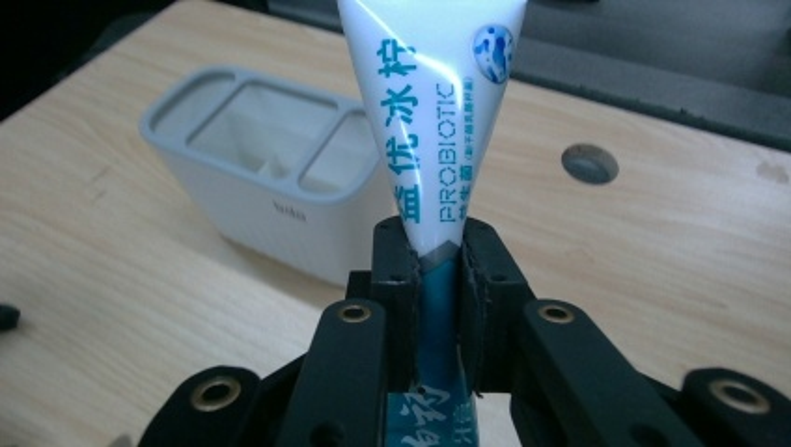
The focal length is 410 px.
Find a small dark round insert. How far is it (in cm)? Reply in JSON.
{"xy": [590, 162], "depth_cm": 36.4}
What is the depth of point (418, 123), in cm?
8.0
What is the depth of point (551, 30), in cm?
148.6
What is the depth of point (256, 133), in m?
0.291
